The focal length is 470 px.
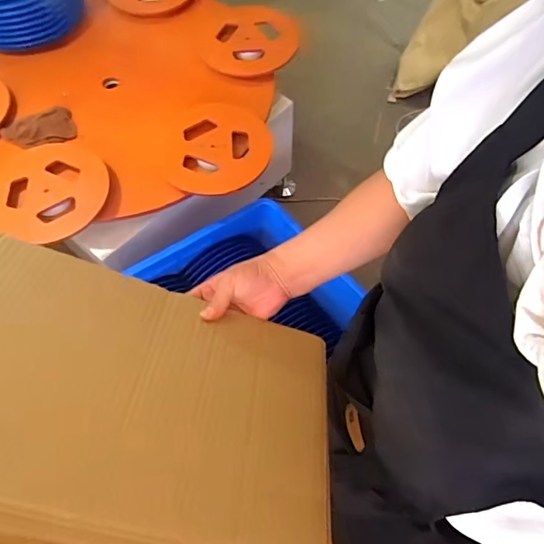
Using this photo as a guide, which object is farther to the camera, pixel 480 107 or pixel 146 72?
pixel 146 72

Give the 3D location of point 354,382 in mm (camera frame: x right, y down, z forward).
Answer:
(93, 124, 533)

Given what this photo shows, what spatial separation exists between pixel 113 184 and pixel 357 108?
1146mm

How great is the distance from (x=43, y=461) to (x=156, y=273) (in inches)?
29.22

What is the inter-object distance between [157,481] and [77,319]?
18.1 centimetres

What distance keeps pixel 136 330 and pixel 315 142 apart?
1423 millimetres

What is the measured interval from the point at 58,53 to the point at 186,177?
23.47 inches

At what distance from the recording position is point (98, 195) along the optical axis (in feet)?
3.52

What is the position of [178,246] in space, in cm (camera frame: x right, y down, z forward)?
(-22.0, -5.9, 111.6)

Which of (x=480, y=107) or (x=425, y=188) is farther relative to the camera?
(x=425, y=188)

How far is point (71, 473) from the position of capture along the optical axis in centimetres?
37.9

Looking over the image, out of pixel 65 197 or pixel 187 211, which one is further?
pixel 187 211

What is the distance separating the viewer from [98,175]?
3.604ft

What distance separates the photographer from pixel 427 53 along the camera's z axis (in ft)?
5.99

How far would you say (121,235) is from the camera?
118.4cm

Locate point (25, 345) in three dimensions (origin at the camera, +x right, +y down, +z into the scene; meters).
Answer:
(-0.228, 0.068, 0.439)

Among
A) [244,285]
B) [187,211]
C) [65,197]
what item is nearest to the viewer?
[244,285]

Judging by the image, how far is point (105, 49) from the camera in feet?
4.28

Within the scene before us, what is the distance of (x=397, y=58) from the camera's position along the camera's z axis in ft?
6.53

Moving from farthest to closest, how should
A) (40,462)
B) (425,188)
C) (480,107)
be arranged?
(425,188), (40,462), (480,107)

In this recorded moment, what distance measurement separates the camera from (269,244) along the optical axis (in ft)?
4.13

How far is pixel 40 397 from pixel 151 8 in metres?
1.29

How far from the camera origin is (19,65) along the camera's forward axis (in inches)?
50.76
